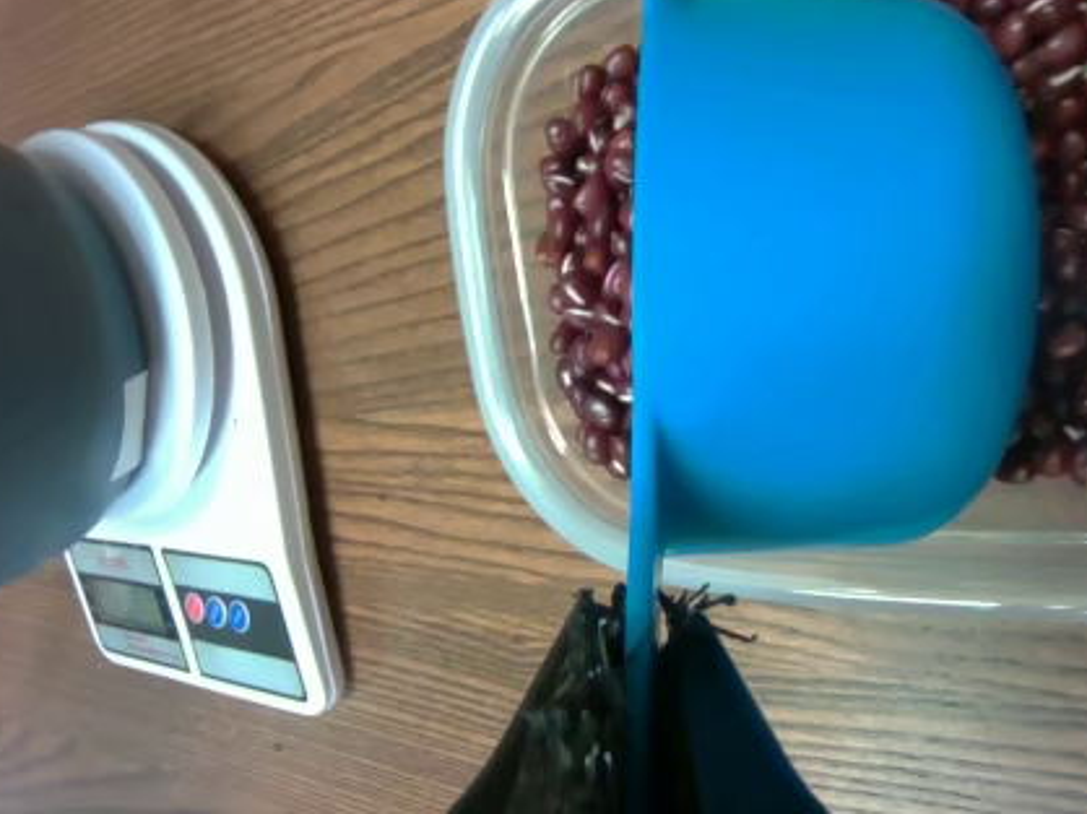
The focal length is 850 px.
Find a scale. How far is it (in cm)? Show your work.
Pixel: (191, 565)
Endpoints: (116, 124), (218, 690)
Size in pixels = √((218 - 116)² + (690 - 124)²) = 575 px
Actual size ≈ 21.7 cm
Distance = focal length × actual size / size in pixels = 850 × 21.7 / 575 = 32.1 cm
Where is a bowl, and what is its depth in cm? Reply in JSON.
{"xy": [1051, 552], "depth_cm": 12.4}
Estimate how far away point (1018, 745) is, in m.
0.195
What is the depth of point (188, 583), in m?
0.322
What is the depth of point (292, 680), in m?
0.303
